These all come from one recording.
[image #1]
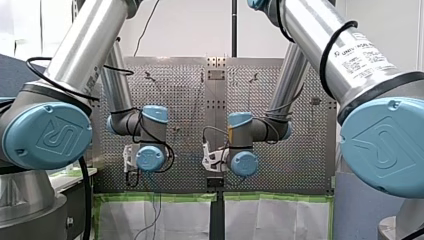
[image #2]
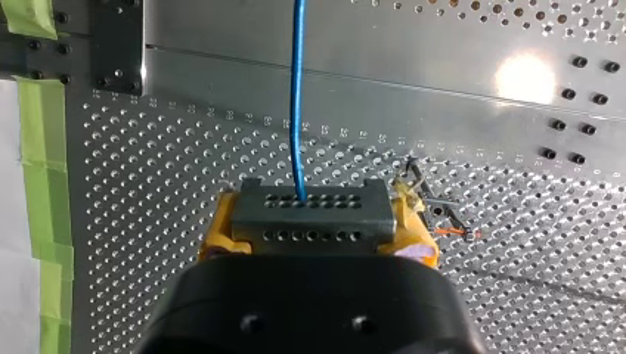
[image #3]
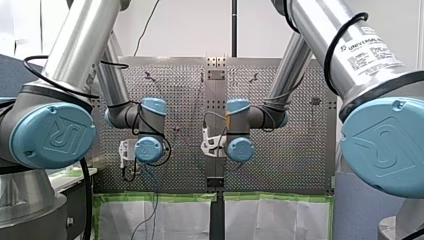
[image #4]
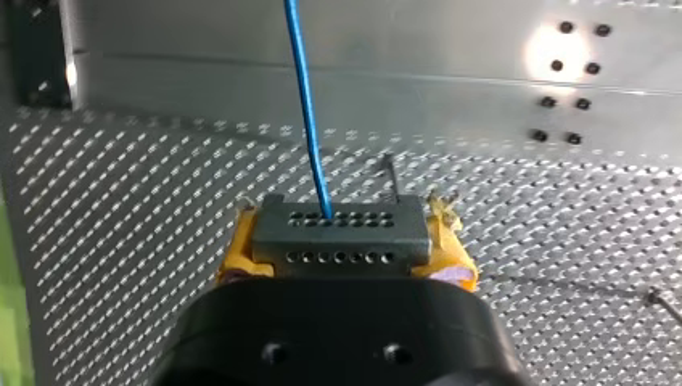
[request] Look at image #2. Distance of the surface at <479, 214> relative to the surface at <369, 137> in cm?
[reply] approx. 15.2 centimetres
